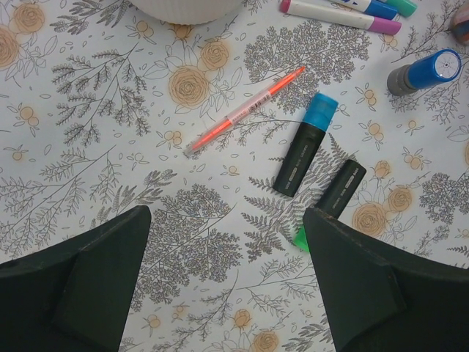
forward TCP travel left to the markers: 124 mm
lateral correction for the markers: Right
